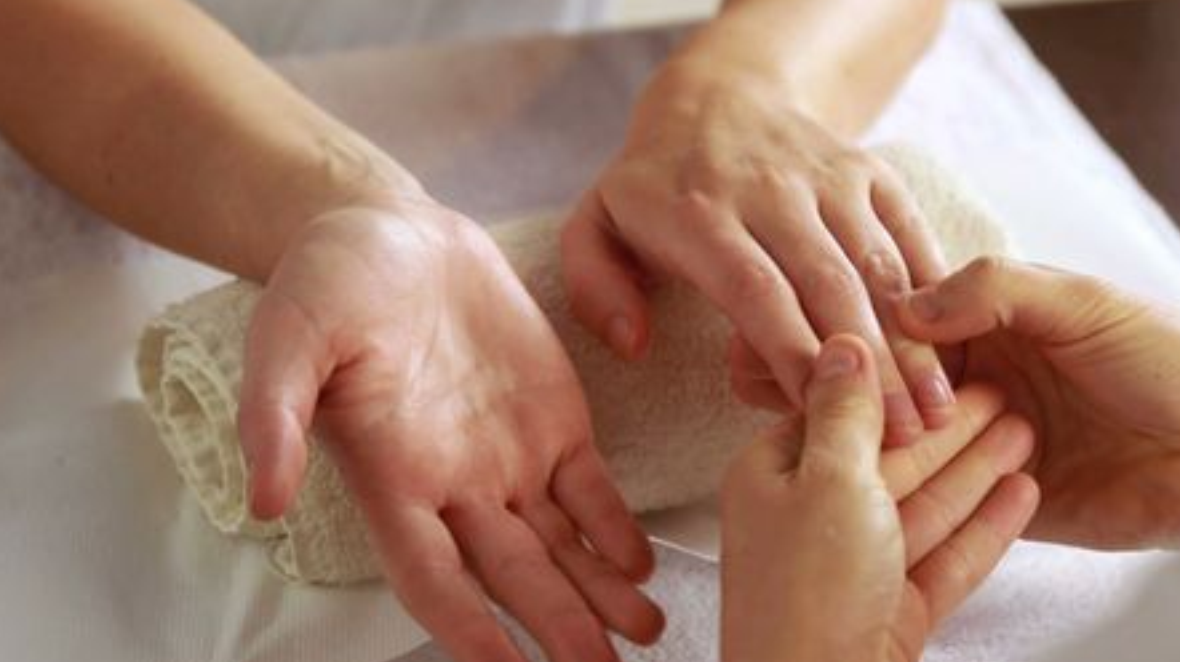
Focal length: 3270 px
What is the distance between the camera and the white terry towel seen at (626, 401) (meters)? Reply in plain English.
Around 1.27m.
